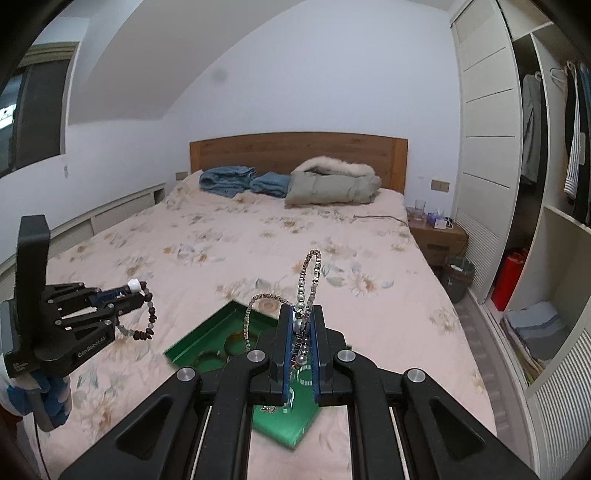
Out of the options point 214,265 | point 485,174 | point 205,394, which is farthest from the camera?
point 485,174

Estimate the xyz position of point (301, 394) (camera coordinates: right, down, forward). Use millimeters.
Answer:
(0, 243, 334)

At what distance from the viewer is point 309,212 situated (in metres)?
1.242

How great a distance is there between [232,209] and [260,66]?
1.287 meters

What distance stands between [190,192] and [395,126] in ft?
5.372

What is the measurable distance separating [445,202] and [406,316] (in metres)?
1.549

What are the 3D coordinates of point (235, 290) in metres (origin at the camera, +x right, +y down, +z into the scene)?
(-0.181, 0.108, 0.605)

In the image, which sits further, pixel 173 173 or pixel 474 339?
pixel 173 173

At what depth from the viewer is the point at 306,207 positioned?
4.241ft

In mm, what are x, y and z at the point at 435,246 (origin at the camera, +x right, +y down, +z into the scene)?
(917, -38, 1366)

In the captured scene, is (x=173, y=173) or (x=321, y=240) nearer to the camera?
(x=321, y=240)

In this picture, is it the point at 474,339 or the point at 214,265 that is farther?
the point at 474,339

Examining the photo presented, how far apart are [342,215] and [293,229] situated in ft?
1.098

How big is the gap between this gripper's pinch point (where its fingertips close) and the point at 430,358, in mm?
400

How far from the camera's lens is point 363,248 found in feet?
2.826

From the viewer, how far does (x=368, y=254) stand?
0.811m

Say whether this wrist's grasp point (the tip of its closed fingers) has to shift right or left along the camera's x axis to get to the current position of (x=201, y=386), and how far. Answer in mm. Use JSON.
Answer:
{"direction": "left", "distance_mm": 35}

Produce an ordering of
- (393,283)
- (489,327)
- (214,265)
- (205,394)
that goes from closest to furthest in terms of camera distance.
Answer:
(205,394)
(393,283)
(214,265)
(489,327)

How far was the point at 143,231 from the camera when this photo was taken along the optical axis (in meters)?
1.037

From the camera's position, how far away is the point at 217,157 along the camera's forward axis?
1.791m

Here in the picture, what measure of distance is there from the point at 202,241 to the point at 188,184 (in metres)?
0.959

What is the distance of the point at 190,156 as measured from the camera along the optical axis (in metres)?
1.885

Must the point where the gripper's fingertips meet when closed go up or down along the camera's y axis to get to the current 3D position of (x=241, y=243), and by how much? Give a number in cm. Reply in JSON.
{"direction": "up", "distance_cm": 7.1}

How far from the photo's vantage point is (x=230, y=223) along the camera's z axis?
3.660 feet

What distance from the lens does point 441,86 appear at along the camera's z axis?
46.59 inches

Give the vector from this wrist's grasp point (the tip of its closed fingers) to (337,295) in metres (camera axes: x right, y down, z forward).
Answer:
(0.095, 0.081, 0.463)

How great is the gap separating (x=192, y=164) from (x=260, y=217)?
1234mm
